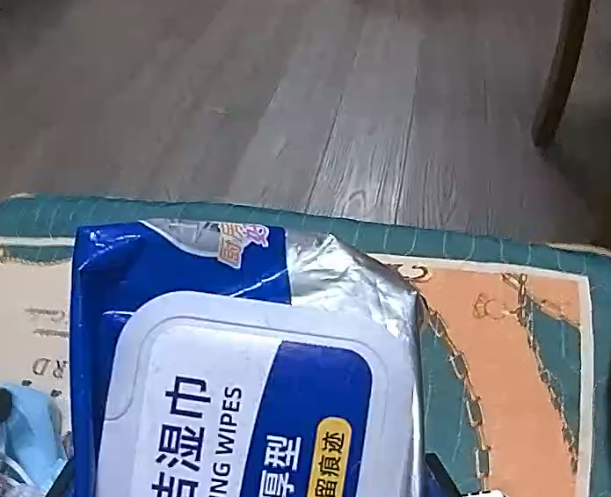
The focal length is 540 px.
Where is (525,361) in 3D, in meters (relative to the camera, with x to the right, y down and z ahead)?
(0.121, 0.057, 0.274)

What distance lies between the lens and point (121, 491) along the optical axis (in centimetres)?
9.0

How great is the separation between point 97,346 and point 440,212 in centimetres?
61.3

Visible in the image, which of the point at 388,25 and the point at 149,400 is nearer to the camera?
the point at 149,400

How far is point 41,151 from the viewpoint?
929mm

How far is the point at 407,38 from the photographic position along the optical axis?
990mm

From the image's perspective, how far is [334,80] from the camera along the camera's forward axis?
91.4 centimetres

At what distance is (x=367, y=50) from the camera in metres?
0.97

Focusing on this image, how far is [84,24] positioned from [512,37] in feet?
3.66

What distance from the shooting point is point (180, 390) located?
0.319ft

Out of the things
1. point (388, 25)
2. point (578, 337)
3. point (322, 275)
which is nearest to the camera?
point (322, 275)

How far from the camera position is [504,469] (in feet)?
0.78

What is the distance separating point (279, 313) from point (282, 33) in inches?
42.07

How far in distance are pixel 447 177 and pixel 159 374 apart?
667 mm

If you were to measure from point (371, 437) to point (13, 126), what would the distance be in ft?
3.86

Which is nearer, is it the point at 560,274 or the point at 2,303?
the point at 560,274

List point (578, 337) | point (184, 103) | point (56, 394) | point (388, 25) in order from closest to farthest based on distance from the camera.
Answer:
point (578, 337) < point (56, 394) < point (184, 103) < point (388, 25)

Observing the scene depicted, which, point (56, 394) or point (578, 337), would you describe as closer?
point (578, 337)

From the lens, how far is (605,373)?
0.26m

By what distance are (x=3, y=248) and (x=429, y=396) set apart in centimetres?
35.2

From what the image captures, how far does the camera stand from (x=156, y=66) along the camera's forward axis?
106.6 cm

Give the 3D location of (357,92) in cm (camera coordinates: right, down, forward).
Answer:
(8.9, -26.1, 87.8)

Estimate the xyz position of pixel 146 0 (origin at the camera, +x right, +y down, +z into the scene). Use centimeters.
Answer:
(-42.7, -71.8, 137.8)
